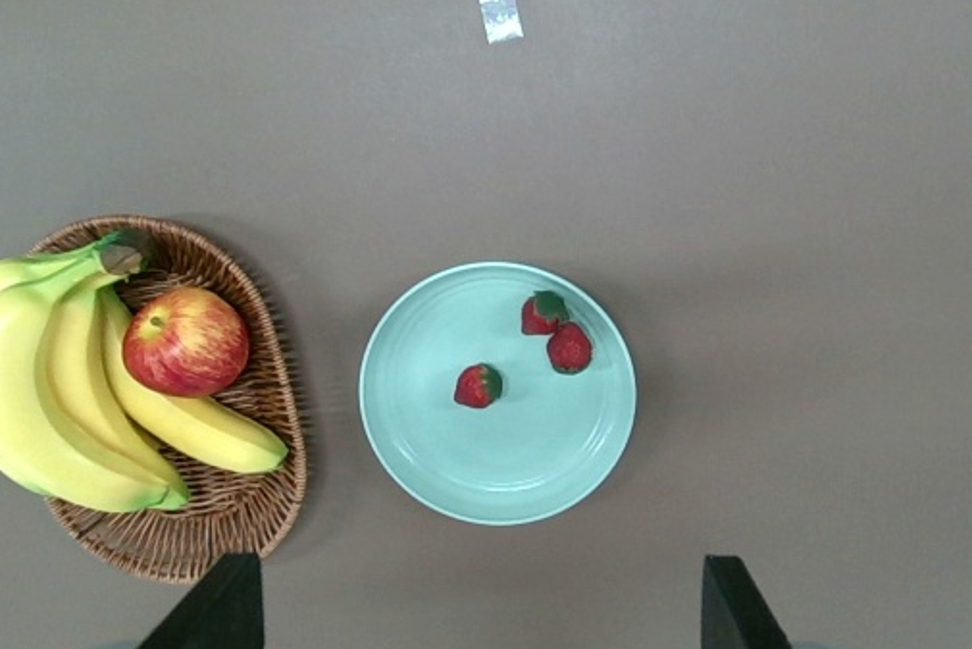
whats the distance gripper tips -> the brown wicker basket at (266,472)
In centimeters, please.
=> 44.8 cm.
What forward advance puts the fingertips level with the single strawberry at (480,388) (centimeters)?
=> 36.3 cm.
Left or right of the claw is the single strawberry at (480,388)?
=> Left.
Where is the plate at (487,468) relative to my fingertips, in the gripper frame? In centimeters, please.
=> 2.3 cm left, 10.8 cm down and 39.3 cm forward.
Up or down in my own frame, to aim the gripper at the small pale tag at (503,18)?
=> Up.
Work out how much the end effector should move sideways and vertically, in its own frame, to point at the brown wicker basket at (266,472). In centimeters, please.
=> 19.1 cm left and 11.1 cm down.
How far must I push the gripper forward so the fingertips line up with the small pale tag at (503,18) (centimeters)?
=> 36.2 cm.
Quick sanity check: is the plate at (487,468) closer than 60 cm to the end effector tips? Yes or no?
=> Yes.
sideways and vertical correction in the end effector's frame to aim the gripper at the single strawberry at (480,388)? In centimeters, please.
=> 2.7 cm left and 3.9 cm down.
